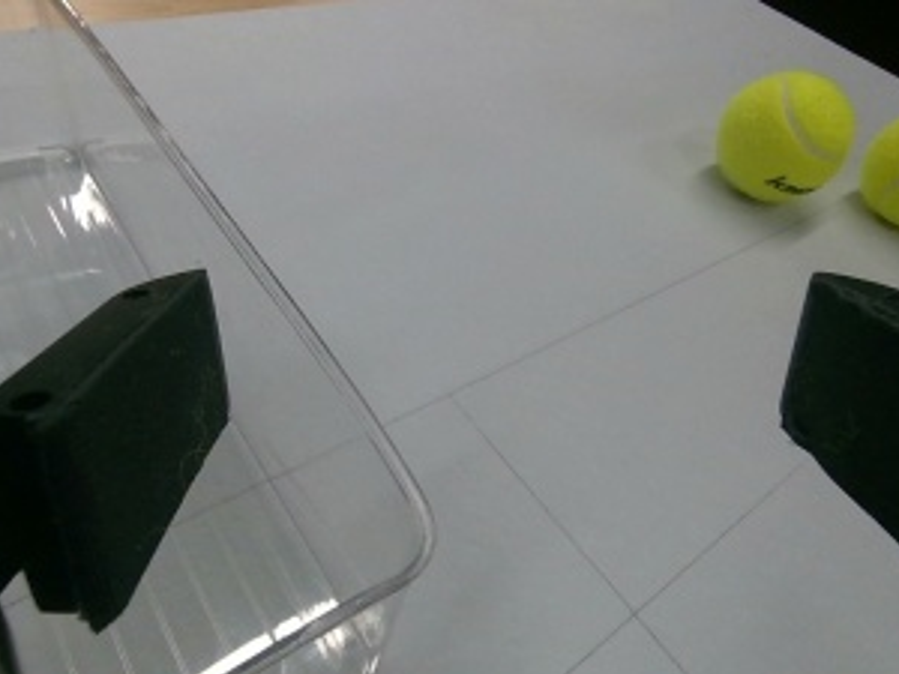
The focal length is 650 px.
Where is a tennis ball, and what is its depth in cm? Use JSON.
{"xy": [789, 121], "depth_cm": 31.9}
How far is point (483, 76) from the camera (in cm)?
39.6
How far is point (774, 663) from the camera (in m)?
0.187
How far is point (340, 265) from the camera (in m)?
0.259
